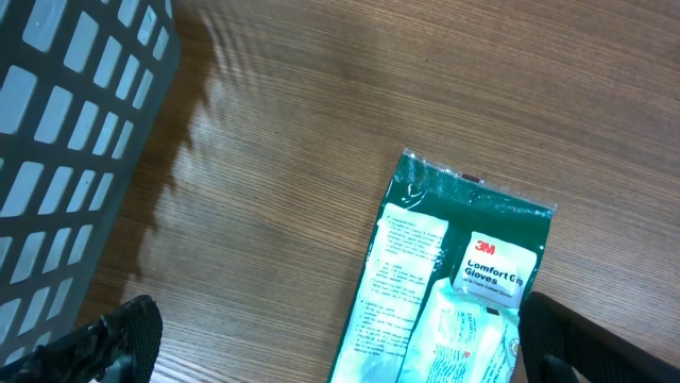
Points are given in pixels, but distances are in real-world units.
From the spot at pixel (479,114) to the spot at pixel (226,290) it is 10.0 inches.
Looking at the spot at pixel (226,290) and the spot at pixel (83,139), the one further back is the spot at pixel (226,290).
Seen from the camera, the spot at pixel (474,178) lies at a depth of 11.3 inches.
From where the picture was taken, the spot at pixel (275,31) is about 11.4 inches away.
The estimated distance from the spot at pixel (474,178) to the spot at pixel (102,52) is 10.5 inches.
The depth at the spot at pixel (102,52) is 6.9 inches.
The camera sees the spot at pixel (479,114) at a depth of 11.5 inches.
